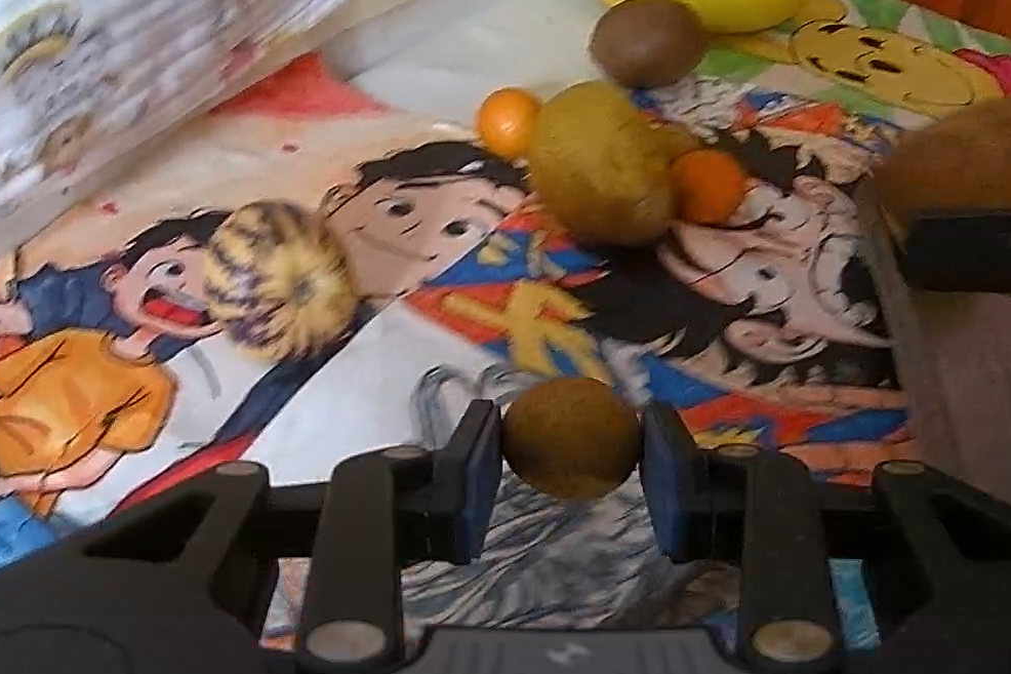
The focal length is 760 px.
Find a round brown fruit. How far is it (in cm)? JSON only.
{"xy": [648, 40], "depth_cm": 40.6}
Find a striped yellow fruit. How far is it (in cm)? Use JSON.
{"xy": [279, 279], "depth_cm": 21.3}
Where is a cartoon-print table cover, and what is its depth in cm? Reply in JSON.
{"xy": [82, 346], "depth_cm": 22.7}
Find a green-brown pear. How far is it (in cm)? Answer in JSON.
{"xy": [602, 161], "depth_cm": 28.1}
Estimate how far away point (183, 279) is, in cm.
26.6
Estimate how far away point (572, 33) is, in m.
0.485
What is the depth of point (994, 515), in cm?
7.8
